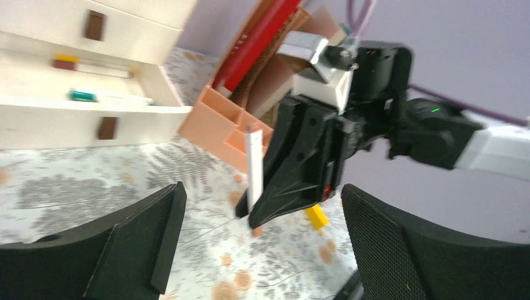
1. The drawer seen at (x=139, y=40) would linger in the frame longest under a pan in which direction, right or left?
left
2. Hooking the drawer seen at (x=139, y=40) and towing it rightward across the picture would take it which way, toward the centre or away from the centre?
toward the centre
